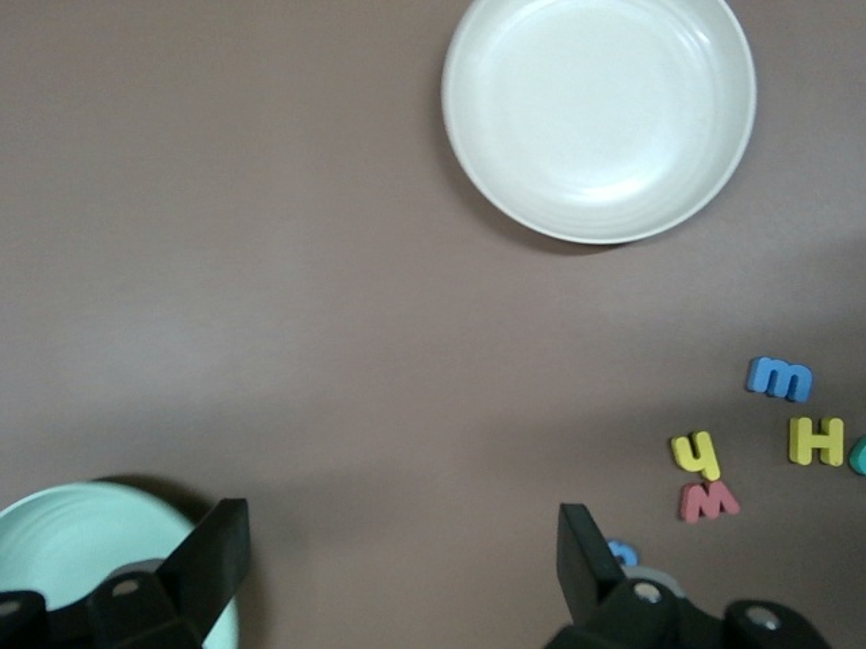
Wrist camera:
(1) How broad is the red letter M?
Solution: Approx. 2.3 cm.
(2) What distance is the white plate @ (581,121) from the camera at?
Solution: Approx. 36.0 cm.
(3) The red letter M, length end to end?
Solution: Approx. 3.6 cm.
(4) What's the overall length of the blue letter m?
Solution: Approx. 4.1 cm.
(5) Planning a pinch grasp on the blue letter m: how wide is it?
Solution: Approx. 2.5 cm.
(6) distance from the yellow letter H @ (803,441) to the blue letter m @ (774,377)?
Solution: Approx. 4.5 cm.
